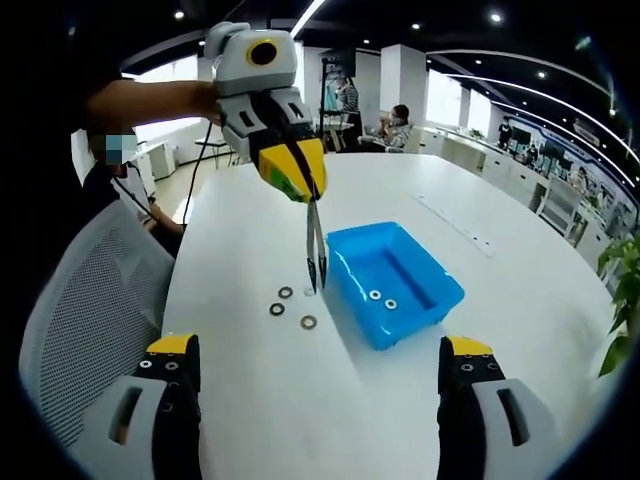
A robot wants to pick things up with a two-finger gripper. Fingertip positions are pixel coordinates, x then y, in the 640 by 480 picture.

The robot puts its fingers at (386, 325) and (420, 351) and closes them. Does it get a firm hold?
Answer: No

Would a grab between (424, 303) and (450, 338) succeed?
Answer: Yes

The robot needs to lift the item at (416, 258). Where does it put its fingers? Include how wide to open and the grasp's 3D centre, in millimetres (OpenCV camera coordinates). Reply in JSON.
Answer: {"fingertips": [[346, 328], [374, 301]], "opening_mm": 51, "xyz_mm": [45, 78, 225]}

